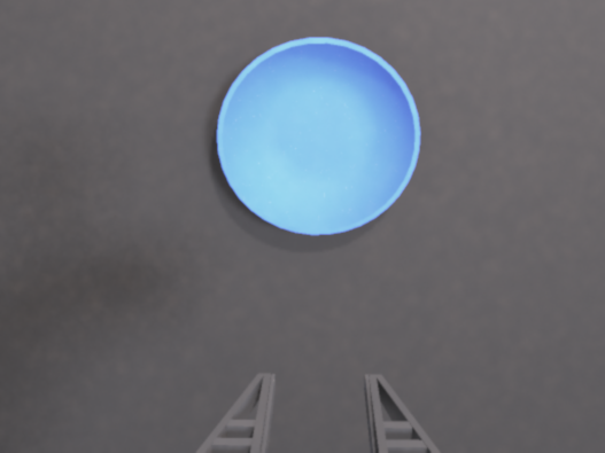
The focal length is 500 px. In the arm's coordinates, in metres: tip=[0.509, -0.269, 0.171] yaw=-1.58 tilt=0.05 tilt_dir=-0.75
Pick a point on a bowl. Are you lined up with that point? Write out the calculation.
Bowl: at (318, 135)
Going straight down, the gripper lands at: (310, 126)
Offset right in the image ≈ 0.005 m
Offset up in the image ≈ -0.007 m
Image right, in the arm's axes = (cos(yaw), sin(yaw)) = (cos(-1.58), sin(-1.58)) = (-0.009, -1.000)
Image up, in the arm's axes = (-sin(yaw), cos(yaw)) = (1.000, -0.009)
Move = offset right × image right + offset up × image up = 0.005 × (-0.009, -1.000) + (-0.007) × (1.000, -0.009) = (-0.007, -0.005) m
Goal = tip + move = (0.509, -0.269) + (-0.007, -0.005) = (0.502, -0.274) m
Length of the move = √((-0.007)² + (-0.005)²) = 0.009 m
Lined up (within 0.02 m)? 0.009 < 0.02, so yes
